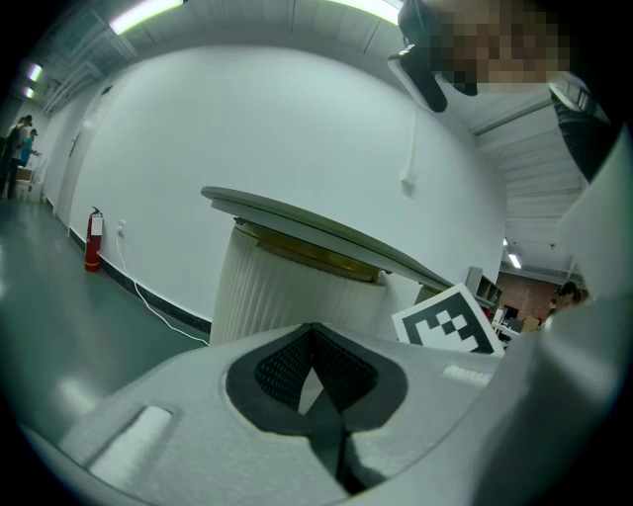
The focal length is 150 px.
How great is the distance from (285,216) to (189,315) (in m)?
1.045

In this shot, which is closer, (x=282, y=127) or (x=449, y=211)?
(x=282, y=127)

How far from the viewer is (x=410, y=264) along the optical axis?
0.175 metres

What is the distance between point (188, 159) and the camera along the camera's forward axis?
0.636m

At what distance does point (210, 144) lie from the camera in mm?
650

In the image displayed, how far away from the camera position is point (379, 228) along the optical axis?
2.773ft

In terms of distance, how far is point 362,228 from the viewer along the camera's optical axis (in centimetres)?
82.7

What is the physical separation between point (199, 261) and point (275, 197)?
1.821 feet

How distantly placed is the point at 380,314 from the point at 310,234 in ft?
3.278

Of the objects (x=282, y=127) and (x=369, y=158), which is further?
(x=369, y=158)

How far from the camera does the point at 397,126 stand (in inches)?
32.22

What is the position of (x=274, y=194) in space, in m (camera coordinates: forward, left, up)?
(0.739, 0.216, 0.298)

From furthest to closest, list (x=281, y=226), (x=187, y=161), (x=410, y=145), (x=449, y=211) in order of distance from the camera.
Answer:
(x=449, y=211) > (x=410, y=145) > (x=187, y=161) > (x=281, y=226)

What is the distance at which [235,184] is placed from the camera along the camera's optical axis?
70.2 cm

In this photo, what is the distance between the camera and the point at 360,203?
81.4cm

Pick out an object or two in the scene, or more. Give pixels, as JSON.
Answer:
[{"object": "red fire extinguisher", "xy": [91, 241]}]

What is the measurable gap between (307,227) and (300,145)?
0.826 meters

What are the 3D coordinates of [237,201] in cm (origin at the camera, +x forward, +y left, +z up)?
(14.4, 8.3, 5.3)
